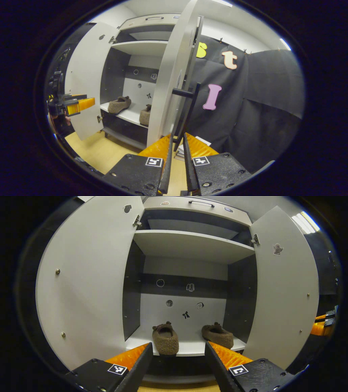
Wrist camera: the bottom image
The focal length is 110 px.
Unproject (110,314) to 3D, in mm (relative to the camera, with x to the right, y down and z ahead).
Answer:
(-164, 57, 236)

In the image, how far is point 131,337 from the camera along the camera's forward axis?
0.398 meters

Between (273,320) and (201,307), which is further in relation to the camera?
(201,307)

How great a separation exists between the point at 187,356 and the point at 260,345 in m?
0.261

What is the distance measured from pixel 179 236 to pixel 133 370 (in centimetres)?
42.0

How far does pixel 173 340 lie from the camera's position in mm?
279

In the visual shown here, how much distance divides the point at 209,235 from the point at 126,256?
0.979 feet

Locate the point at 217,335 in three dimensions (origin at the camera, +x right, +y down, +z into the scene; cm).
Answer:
(14.2, 15.5, 30.9)

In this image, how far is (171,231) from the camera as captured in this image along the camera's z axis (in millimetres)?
323

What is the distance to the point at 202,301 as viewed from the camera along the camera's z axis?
1.904ft

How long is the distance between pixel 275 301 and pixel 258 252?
0.769 ft

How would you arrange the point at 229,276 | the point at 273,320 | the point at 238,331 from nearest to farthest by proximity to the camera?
the point at 273,320, the point at 238,331, the point at 229,276

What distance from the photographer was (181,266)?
581 mm

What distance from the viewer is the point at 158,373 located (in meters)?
0.350

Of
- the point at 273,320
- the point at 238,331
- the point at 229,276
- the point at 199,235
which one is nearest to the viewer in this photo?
the point at 273,320

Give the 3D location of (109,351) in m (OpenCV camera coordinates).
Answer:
(-0.168, 0.161, 0.201)

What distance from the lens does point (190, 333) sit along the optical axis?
1.677 feet

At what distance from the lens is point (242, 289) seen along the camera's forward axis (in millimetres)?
434

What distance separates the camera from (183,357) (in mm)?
487

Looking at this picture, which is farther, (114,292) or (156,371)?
(156,371)

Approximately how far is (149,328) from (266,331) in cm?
53.2

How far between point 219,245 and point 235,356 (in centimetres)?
42.8

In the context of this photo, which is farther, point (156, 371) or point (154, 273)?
point (154, 273)
